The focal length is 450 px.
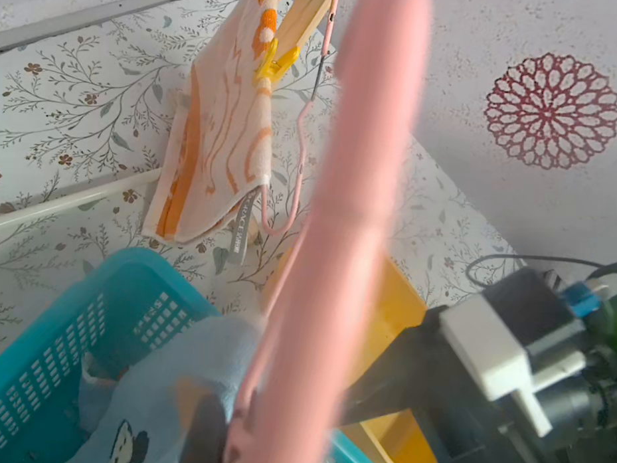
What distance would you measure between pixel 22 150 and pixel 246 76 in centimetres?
25.9

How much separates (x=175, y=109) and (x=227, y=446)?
1.791ft

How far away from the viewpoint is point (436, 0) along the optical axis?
721mm

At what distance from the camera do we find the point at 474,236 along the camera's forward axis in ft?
2.556

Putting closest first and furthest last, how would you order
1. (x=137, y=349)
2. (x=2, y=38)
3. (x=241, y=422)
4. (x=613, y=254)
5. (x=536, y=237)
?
(x=241, y=422)
(x=137, y=349)
(x=2, y=38)
(x=613, y=254)
(x=536, y=237)

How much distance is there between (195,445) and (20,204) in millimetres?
441

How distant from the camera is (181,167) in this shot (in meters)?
0.508

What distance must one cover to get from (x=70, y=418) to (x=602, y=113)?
0.756 metres

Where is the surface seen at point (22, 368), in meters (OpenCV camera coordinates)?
(-0.204, 0.090, 0.307)

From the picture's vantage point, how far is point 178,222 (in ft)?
1.606

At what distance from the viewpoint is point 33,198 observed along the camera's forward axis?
42.6 centimetres

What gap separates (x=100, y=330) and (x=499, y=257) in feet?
2.070

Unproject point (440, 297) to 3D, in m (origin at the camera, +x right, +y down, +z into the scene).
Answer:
(0.180, 0.082, 0.682)

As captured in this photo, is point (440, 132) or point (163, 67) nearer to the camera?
point (163, 67)

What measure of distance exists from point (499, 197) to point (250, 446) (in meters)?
0.831

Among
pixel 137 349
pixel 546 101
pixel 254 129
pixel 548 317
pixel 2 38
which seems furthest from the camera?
pixel 546 101

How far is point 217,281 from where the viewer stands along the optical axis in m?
0.492

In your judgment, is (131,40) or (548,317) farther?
(131,40)

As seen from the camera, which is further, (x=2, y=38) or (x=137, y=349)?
(x=2, y=38)

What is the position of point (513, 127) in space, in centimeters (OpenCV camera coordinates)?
(32.5, -16.3, 75.8)

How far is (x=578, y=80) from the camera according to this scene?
676mm

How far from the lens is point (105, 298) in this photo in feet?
1.216

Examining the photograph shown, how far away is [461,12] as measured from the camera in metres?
0.711
